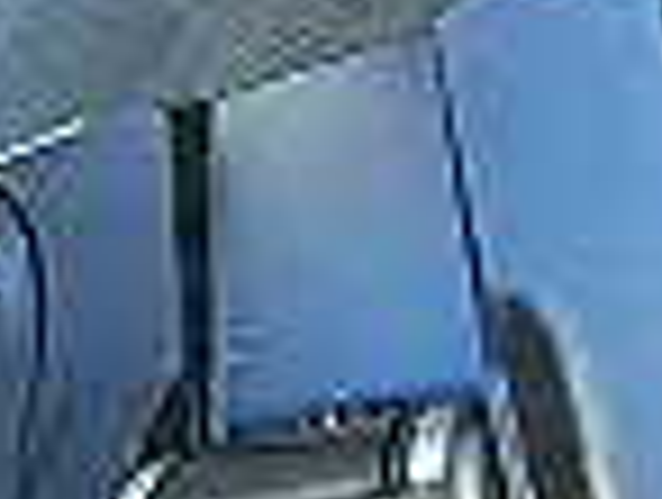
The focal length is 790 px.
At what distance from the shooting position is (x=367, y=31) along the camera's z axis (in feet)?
2.590

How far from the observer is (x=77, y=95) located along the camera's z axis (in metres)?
0.925

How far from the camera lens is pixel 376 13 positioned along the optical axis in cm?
78.5

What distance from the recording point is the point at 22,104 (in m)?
0.955

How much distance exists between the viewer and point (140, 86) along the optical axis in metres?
0.893

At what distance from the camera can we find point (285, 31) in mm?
823
